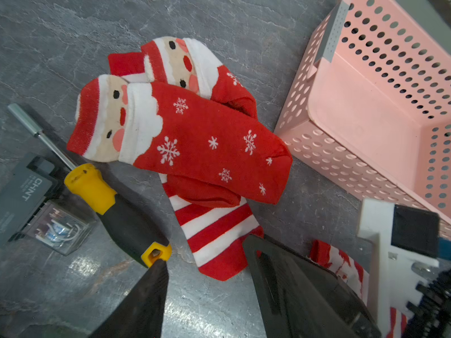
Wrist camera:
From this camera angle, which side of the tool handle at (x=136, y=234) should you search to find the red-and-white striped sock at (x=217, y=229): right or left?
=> right
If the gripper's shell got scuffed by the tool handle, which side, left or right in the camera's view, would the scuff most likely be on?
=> left
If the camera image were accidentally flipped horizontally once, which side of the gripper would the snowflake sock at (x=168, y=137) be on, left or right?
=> right
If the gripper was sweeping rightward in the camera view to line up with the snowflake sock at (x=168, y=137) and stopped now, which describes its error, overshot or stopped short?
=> overshot
